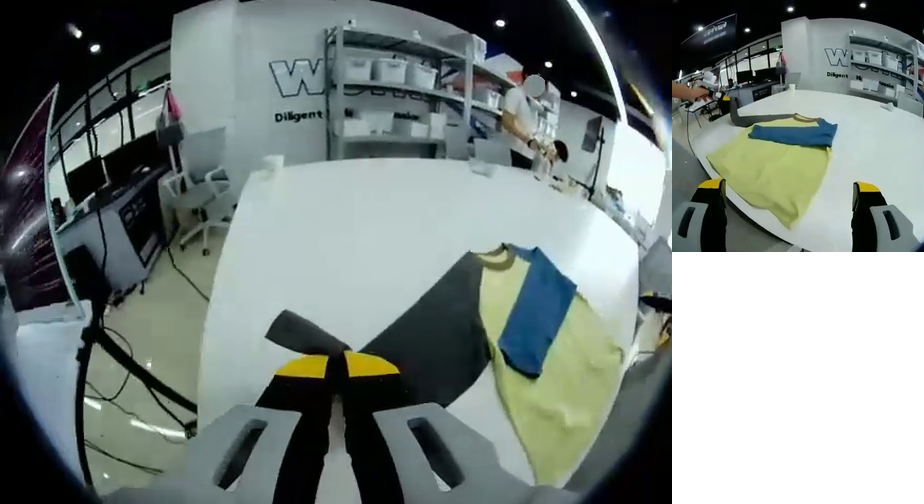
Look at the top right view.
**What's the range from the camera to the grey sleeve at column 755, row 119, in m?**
around 0.53 m

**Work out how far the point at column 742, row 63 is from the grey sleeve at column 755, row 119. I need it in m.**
around 4.91 m

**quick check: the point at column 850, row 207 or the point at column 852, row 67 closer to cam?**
the point at column 850, row 207

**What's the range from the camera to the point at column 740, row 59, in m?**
around 3.84 m

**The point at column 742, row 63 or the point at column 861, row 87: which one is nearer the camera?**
the point at column 861, row 87

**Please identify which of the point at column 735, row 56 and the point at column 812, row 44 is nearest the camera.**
the point at column 812, row 44

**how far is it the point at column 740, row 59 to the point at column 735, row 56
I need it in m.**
around 0.46 m

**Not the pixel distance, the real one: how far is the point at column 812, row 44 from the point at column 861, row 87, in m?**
around 1.62 m

